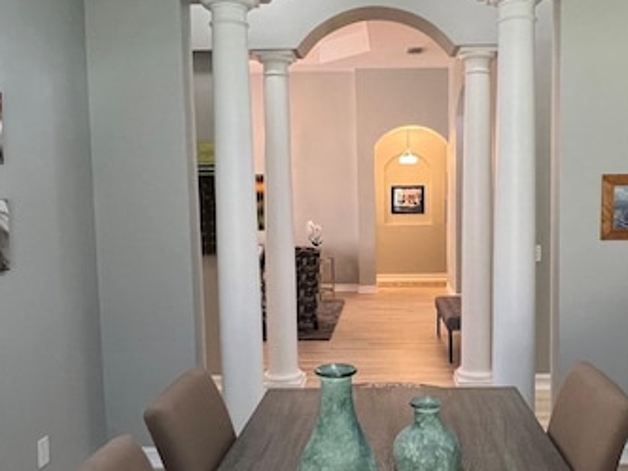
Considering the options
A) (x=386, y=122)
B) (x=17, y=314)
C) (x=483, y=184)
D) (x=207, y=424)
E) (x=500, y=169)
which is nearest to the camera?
(x=207, y=424)

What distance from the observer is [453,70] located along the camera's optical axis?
7262mm

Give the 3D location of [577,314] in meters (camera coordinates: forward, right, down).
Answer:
(2.97, 1.34, 0.40)

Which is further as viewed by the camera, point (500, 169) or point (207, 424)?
point (500, 169)

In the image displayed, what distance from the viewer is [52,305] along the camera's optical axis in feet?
9.41

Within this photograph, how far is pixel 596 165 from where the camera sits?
9.57ft

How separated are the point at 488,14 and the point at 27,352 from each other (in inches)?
132

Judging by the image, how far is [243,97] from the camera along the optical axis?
3.24 metres

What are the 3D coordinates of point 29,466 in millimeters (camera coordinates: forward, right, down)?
(2674, -1163, 957)

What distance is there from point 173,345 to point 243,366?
371mm

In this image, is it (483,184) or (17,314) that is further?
(483,184)

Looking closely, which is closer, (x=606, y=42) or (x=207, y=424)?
(x=207, y=424)

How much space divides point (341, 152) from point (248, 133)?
6509mm

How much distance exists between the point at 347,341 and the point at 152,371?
325 centimetres

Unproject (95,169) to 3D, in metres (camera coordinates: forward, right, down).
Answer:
(3.23, -1.08, -0.33)

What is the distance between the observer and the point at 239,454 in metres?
1.64

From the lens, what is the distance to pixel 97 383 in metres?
3.25

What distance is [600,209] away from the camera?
2928mm

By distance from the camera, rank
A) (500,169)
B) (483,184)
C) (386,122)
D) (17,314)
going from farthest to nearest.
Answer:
(386,122)
(483,184)
(500,169)
(17,314)

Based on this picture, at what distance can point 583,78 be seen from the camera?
2.90 meters

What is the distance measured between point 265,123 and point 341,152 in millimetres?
5206

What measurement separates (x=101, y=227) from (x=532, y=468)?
2.48 meters

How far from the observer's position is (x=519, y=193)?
3049 mm
